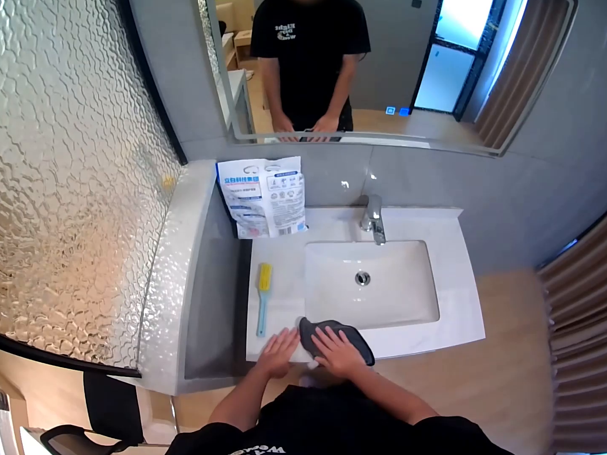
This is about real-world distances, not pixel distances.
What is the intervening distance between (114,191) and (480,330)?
108.7 cm

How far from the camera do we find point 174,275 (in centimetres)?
61.7

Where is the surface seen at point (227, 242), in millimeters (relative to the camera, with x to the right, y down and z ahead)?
(-260, 49, 862)

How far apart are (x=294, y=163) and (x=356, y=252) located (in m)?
0.408

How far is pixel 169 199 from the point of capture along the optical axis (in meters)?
0.605

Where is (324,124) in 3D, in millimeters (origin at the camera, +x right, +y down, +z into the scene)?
(91, -467, 1113)

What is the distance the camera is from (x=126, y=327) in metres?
0.392

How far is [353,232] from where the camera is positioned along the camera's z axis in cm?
90.2

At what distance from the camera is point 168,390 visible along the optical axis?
0.383 meters

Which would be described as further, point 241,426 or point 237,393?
point 237,393

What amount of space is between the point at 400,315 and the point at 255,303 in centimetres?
46.9

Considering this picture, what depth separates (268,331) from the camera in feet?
2.378

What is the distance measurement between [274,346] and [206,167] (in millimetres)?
543

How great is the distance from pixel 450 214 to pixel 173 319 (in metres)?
1.008

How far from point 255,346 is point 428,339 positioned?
54.0 centimetres

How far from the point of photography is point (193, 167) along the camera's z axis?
0.661m

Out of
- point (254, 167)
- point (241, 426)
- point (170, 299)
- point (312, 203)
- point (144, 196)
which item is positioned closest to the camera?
point (241, 426)

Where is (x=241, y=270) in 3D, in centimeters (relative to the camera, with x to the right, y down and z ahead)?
(-24.3, 16.7, 98.6)

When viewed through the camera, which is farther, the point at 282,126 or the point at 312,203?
the point at 282,126

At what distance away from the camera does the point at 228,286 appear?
0.857 metres

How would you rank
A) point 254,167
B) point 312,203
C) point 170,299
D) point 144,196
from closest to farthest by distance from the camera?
point 144,196
point 170,299
point 254,167
point 312,203

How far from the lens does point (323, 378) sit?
131.4 cm

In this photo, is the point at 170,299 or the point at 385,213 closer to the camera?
the point at 170,299
